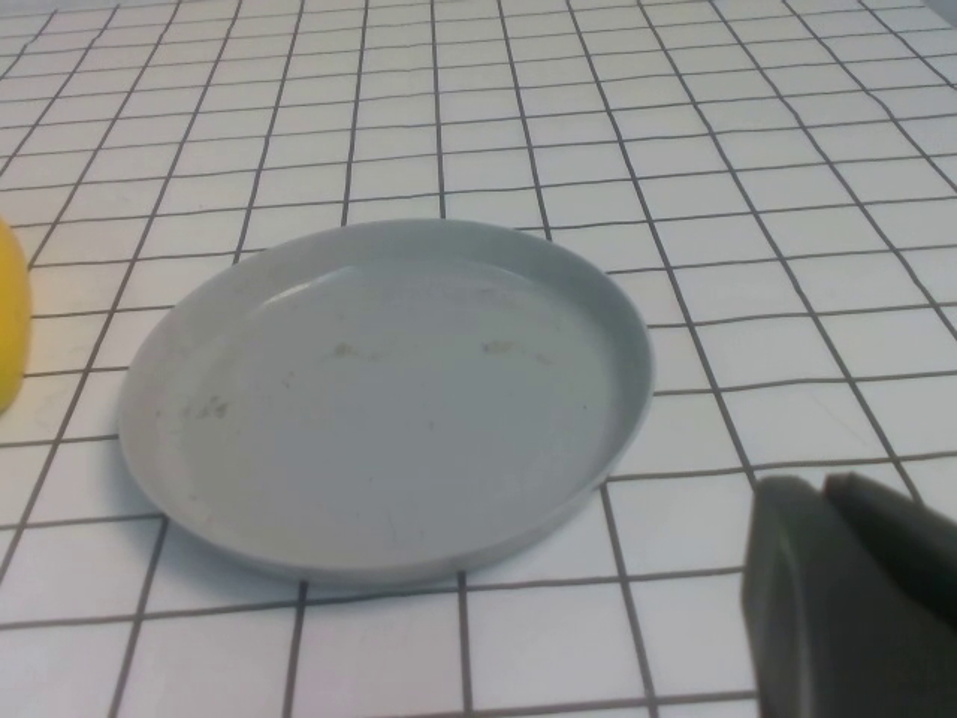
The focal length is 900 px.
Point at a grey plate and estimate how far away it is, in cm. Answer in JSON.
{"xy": [388, 395], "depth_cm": 33.6}
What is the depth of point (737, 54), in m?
0.56
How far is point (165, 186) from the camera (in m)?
0.47
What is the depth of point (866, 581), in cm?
8.0
